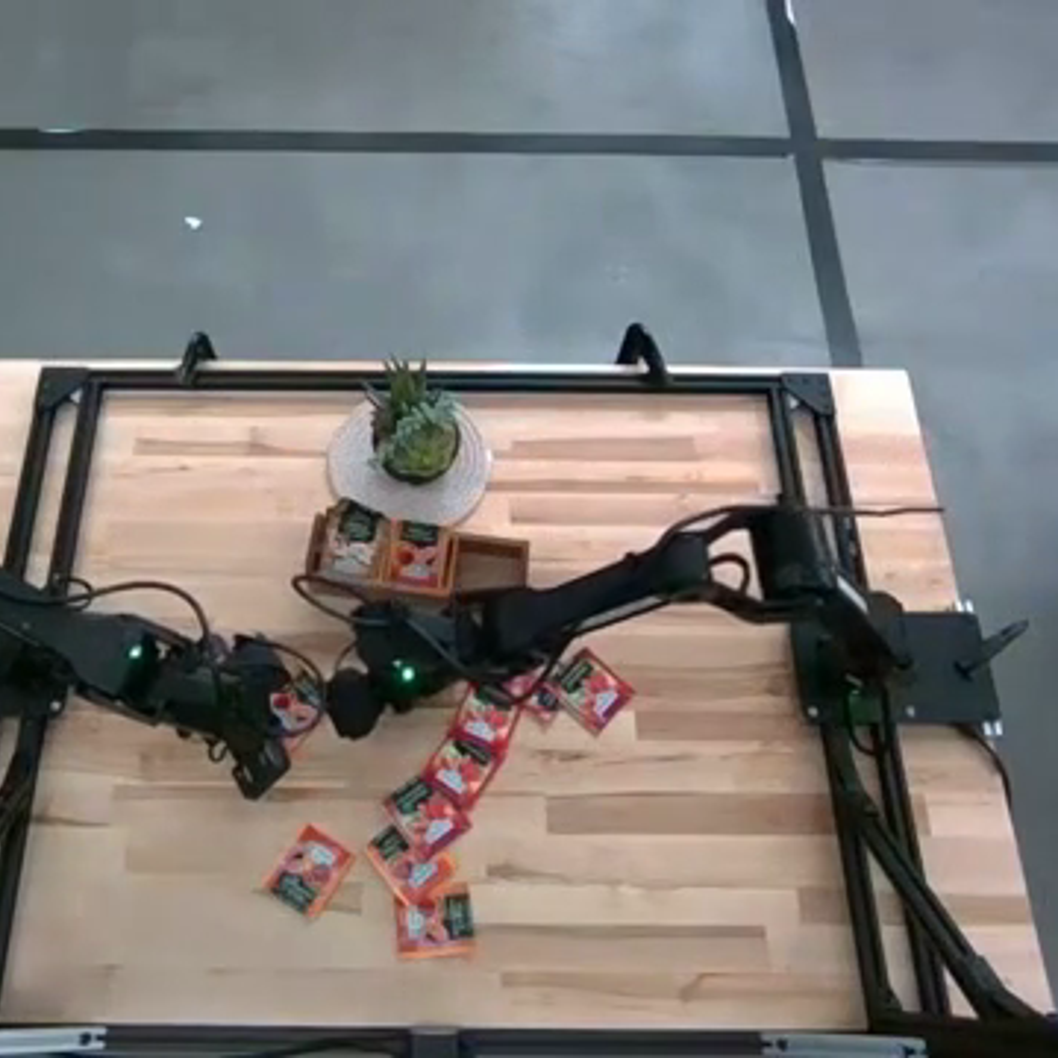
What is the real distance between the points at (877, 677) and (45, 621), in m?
0.768
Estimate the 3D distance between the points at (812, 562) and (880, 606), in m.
0.241
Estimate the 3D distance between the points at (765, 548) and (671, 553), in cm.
7.4
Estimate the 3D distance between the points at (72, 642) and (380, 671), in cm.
30.5
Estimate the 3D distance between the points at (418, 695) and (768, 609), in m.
0.354
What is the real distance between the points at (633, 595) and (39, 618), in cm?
47.6
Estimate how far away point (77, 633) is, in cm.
77.5
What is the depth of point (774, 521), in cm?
73.0
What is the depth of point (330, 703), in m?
0.893
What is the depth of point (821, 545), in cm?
71.7
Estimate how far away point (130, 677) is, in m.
0.804
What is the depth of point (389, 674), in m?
0.931
